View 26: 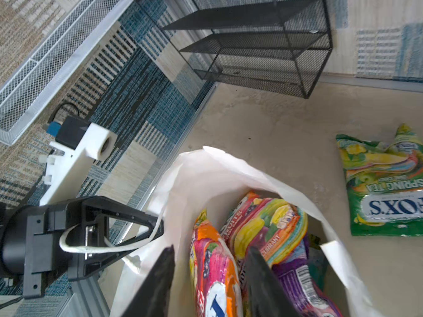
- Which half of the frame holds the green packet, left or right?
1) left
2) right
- 2
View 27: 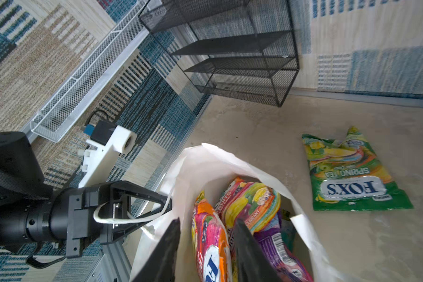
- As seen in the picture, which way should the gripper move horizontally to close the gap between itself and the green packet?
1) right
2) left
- 1
